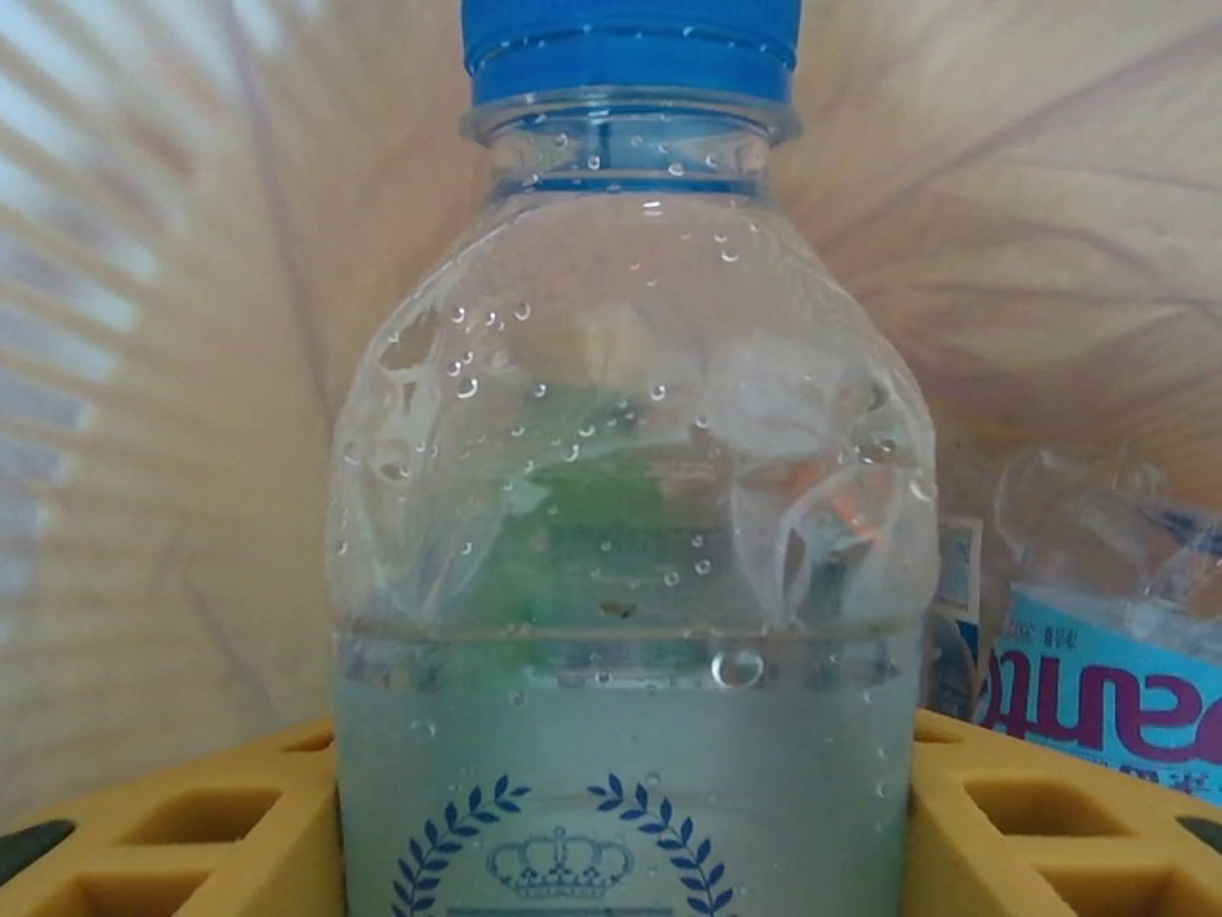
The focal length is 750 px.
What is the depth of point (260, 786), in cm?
7.1
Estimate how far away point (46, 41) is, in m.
0.172
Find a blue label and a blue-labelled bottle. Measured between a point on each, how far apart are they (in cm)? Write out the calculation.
Blue label: at (1079, 688), depth: about 15.6 cm
Blue-labelled bottle: at (634, 520), depth: about 5.8 cm
Difference across the image: about 10.7 cm
Depth difference = 15.6 - 5.8 = 9.8 cm
Straight-line distance = sqrt(difference across the image^2 + depth difference^2) = sqrt(10.7^2 + 9.8^2) = 14.5 cm
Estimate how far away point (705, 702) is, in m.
0.057
